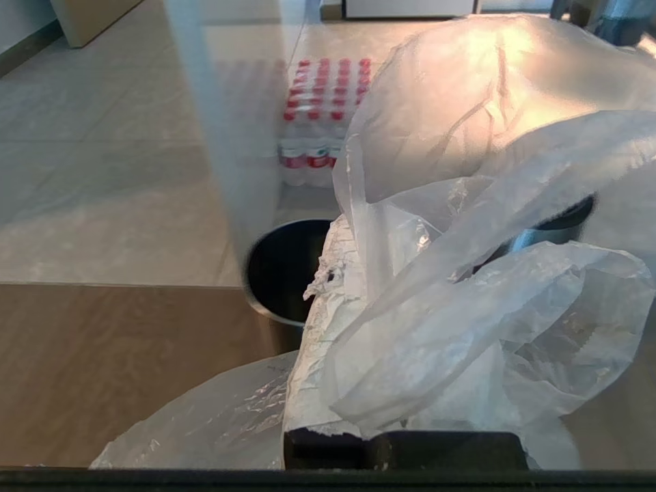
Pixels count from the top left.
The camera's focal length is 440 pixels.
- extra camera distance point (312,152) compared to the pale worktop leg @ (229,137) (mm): 390
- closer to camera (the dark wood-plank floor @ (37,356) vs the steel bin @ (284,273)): steel bin
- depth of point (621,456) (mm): 679
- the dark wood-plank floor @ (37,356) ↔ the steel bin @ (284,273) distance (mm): 546
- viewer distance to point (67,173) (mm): 1323
